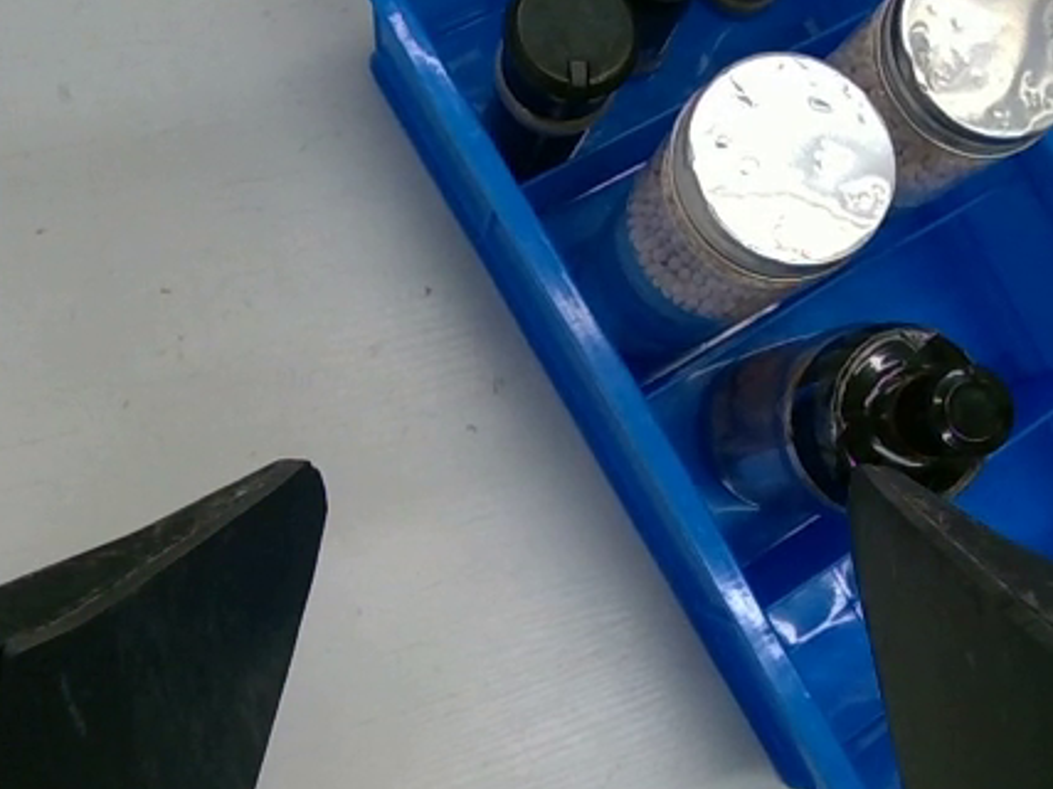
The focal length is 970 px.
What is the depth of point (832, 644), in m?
0.389
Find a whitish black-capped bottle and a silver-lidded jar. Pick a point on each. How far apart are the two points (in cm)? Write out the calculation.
Whitish black-capped bottle: at (565, 57), depth ≈ 28.0 cm
Silver-lidded jar: at (970, 53), depth ≈ 25.9 cm
Gap in the image plane ≈ 11.0 cm
Depth gap = 28.0 − 25.9 = 2.1 cm
Total distance = √(gap in the image plane² + depth gap²) = √(11.0² + 2.1²) = 11.2 cm
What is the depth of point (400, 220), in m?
0.375
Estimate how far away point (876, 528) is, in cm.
13.4
